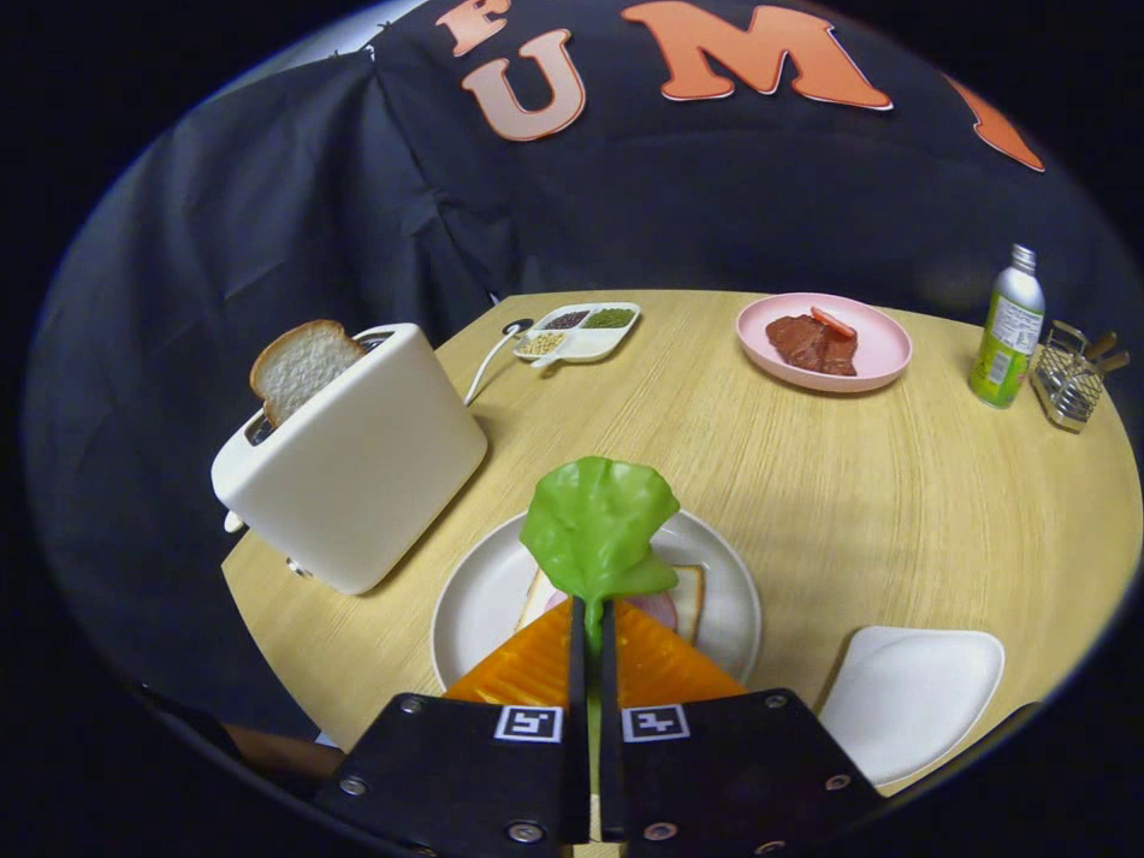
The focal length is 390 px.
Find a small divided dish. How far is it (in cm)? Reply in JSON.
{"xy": [579, 332], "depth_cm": 50.6}
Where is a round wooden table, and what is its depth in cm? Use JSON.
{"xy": [897, 497], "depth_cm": 22.9}
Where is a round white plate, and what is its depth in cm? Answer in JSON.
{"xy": [474, 595], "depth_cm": 23.3}
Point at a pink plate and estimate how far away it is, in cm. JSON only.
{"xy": [879, 348], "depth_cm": 34.5}
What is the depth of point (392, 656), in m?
0.225
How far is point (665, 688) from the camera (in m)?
0.081
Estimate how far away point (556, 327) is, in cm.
54.7
